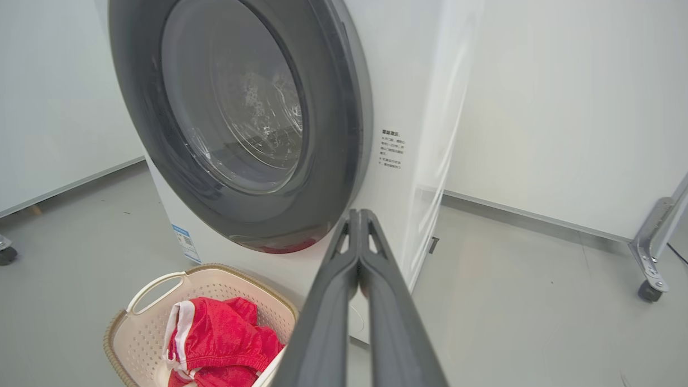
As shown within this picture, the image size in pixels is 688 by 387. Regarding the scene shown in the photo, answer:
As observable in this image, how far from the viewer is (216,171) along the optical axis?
51.8 cm

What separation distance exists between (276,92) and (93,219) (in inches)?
36.32

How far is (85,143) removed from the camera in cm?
93.9

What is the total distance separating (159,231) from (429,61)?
0.918 metres

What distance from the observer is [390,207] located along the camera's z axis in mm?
355

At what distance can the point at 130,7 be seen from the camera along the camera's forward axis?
37.3 centimetres

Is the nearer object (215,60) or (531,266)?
(215,60)

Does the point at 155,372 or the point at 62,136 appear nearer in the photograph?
the point at 155,372

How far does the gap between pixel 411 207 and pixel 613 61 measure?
67.3 cm

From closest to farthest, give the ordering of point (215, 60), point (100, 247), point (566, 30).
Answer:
point (215, 60) < point (566, 30) < point (100, 247)

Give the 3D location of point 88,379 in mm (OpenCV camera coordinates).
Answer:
(-463, 338, 479)

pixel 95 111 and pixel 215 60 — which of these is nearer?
pixel 215 60

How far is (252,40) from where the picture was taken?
36.6cm

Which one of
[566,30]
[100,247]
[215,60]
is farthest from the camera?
[100,247]

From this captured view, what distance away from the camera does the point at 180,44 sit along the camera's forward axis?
414 millimetres

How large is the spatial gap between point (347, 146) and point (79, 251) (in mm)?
918

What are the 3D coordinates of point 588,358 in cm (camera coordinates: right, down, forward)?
(48.6, 33.0, 52.4)

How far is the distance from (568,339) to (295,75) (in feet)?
2.407

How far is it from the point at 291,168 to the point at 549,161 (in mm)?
734

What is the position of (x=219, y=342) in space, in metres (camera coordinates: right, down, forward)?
(-0.201, 0.240, 0.442)

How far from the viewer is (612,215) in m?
0.738

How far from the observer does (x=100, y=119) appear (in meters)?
0.959

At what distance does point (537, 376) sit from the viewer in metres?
0.498
